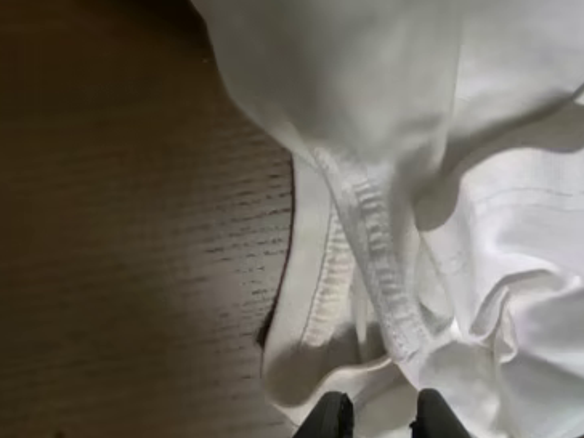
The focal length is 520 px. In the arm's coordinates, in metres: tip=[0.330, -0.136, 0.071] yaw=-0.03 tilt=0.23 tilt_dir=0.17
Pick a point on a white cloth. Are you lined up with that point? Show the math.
White cloth: pixel (571, 116)
Spot straight below the gripper: (312, 240)
Error right in the image ≈ 0.066 m
Error up in the image ≈ 0.043 m
Image right, in the arm's axes = (cos(yaw), sin(yaw)) = (cos(-0.03), sin(-0.03)) = (1.000, -0.030)
Image up, in the arm's axes = (-sin(yaw), cos(yaw)) = (0.030, 1.000)
Move = error right × image right + error up × image up = 0.066 × (1.000, -0.030) + 0.043 × (0.030, 1.000) = (0.067, 0.041) m
Goal = tip + move = (0.330, -0.136) + (0.067, 0.041) = (0.397, -0.095) m
Distance to move = √(0.067² + 0.041²) = 0.079 m
Lined up (within 0.02 m)? 0.079 ≥ 0.02, so no
